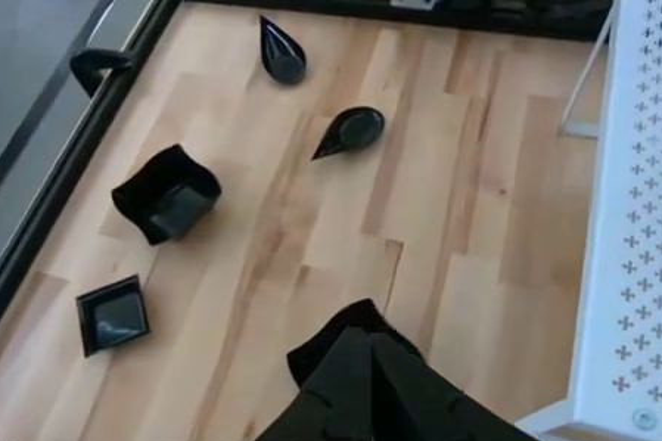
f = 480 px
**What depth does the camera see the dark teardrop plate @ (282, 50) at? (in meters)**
0.538

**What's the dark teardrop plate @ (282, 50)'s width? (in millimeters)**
44

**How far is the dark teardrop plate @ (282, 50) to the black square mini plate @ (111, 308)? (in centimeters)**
33.5

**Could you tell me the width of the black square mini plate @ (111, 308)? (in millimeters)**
58

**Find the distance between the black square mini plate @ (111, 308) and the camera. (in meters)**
0.443

